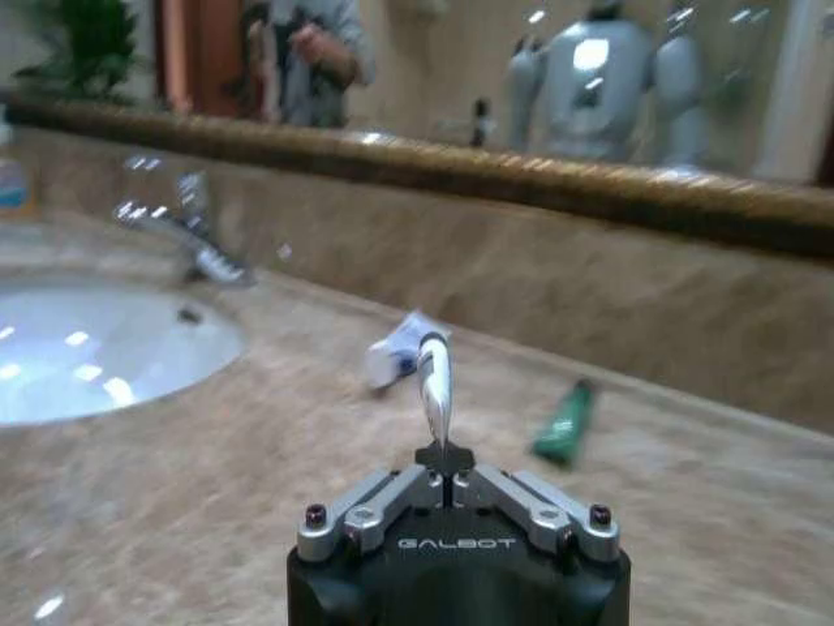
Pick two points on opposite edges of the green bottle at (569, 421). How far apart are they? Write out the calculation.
Physical size: about 2.7 cm
Opposite edges: (555, 414), (585, 429)
Size in the image = sqrt((585 - 555)^2 + (429 - 414)^2) = 34 px
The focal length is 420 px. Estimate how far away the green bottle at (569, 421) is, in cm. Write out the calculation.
Distance = focal length * physical size / size in the image = 420 * 2.7 / 34 = 33.4 cm
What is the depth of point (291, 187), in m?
0.65
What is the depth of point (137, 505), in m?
0.25
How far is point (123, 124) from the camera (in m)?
0.78
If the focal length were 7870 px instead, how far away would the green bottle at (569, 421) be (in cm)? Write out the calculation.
Distance = focal length * physical size / size in the image = 7870 * 2.7 / 34 = 625.0 cm
